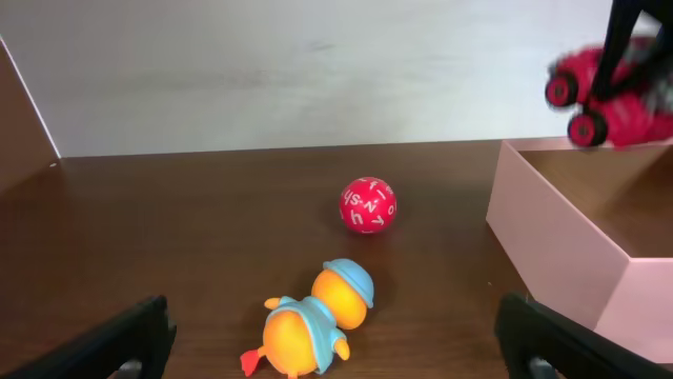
Prompt: Gripper-to-duck alignment offset, please.
Response: Left 2.2 cm / down 12.5 cm.

Prompt: Distance from the end of the fingers to the red ball, please.
Response: Approximately 27.7 cm.

Prompt: gap between jaw tips and the blue hat at x=347, y=268?
Response: Approximately 19.6 cm.

Prompt: fingertips to the duck, forward component along the approach axis only?
Response: Approximately 9.7 cm.

